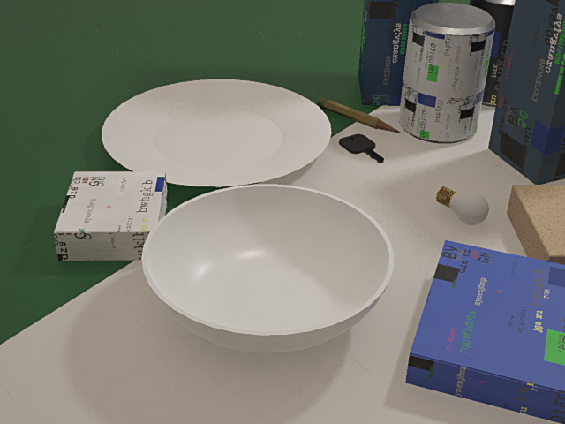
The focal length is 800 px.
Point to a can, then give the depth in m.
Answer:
[445,71], 0.691 m

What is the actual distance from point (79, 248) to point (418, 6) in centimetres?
38.6

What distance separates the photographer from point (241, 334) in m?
0.450

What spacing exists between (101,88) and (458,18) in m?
0.365

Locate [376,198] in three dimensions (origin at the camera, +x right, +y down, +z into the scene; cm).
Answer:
(7.7, -1.1, 65.4)

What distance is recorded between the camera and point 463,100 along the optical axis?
27.84 inches

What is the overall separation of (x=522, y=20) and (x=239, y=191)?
27.5cm

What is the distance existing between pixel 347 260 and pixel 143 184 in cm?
17.3

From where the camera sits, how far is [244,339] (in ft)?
1.487

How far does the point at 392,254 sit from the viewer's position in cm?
51.3

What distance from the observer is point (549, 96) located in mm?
636

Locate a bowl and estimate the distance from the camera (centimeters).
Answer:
[267,266], 56.8 centimeters

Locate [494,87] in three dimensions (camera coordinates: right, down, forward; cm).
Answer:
(20.9, -12.2, 78.5)

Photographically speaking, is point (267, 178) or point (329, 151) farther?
point (329, 151)

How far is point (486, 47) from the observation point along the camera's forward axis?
0.691m

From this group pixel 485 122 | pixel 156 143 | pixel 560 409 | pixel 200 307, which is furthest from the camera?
pixel 485 122

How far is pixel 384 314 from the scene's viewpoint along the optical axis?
1.750 ft

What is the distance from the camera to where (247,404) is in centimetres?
46.6

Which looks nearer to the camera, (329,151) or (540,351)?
(540,351)
